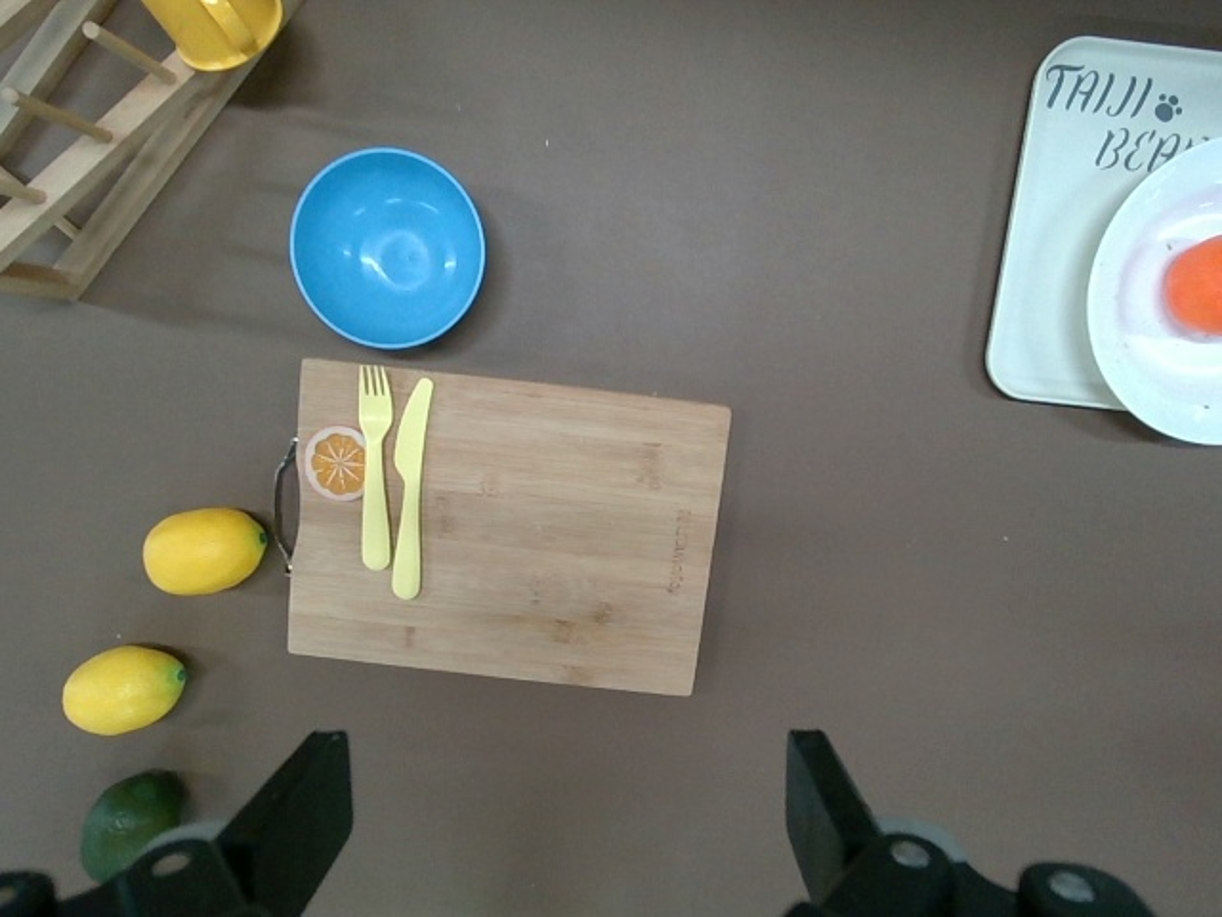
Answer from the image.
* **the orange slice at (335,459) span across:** 2 inches
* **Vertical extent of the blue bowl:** 2 inches
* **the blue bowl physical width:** 5 inches
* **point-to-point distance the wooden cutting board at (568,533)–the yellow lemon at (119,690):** 14 inches
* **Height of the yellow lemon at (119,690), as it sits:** 2 inches
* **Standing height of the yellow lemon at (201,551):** 2 inches
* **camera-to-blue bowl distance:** 22 inches
